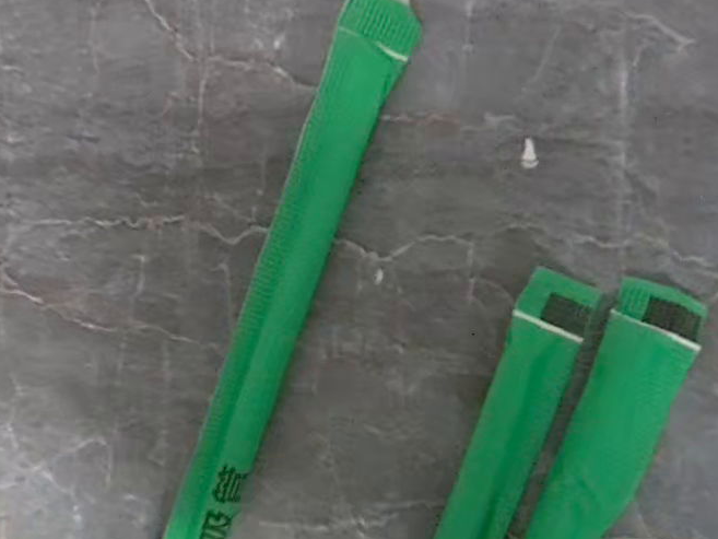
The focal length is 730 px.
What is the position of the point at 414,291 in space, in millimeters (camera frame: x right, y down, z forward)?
(9, 4, 132)

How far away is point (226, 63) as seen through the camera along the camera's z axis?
0.440 feet

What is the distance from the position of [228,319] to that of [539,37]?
7.1cm

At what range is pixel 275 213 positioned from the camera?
0.133 metres

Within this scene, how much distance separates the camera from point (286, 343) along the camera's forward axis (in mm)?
130

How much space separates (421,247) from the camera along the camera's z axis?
5.22 inches

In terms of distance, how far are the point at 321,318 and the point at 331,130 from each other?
0.031 meters

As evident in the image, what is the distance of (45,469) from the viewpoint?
13.0cm

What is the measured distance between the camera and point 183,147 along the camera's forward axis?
133mm

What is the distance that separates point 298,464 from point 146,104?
6.8cm

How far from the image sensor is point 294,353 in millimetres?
131

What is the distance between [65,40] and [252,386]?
71mm

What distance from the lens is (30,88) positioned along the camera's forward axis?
0.133 meters

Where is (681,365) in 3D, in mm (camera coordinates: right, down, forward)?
(50, 15, 128)

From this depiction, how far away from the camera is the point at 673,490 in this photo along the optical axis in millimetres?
131

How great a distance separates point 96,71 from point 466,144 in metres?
0.069

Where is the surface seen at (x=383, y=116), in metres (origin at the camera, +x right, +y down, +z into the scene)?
(0.003, -0.025, 0.134)

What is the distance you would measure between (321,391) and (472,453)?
0.027 metres
